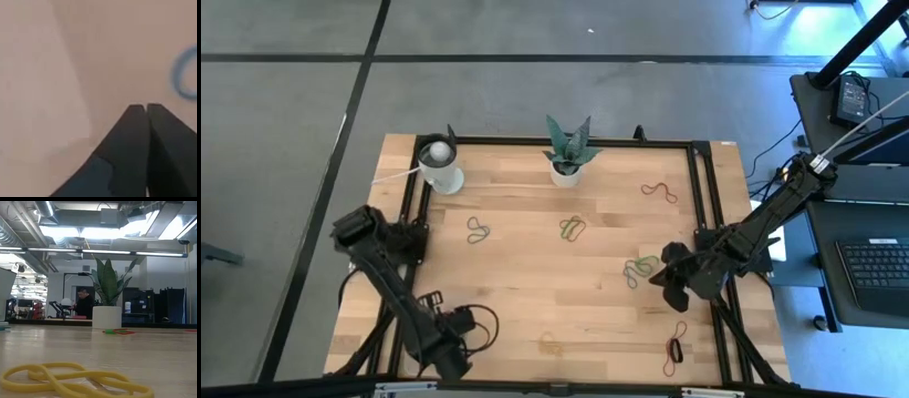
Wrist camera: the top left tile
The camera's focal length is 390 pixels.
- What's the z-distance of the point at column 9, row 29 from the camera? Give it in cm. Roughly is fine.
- 26 centimeters
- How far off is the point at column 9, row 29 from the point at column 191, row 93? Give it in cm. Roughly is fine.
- 13 centimeters
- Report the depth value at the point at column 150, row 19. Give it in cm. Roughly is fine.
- 22 centimeters
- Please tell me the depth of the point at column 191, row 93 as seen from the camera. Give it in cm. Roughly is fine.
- 20 centimeters
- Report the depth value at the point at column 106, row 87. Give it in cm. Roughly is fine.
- 22 centimeters
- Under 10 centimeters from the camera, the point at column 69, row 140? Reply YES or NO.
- NO
